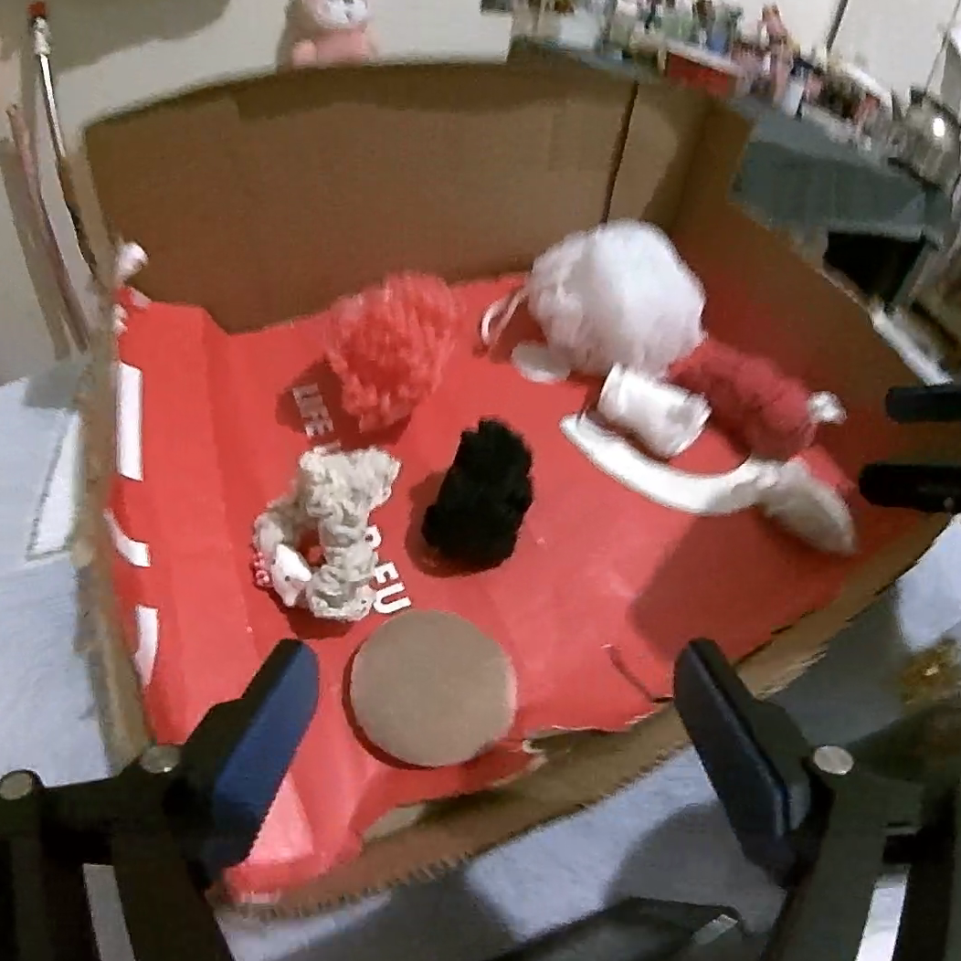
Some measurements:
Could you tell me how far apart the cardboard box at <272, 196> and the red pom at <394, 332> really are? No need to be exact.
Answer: 10 centimetres
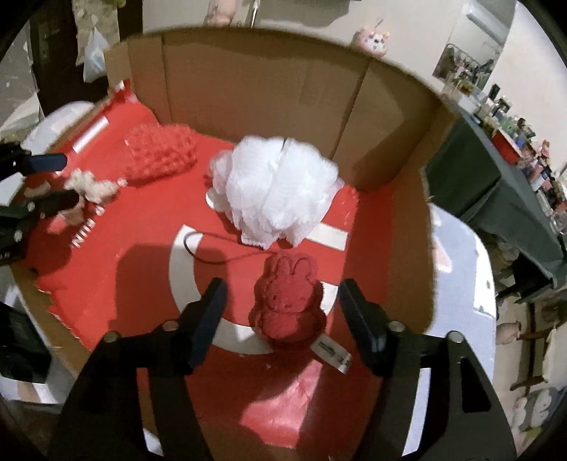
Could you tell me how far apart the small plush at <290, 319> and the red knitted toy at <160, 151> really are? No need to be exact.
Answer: 17 centimetres
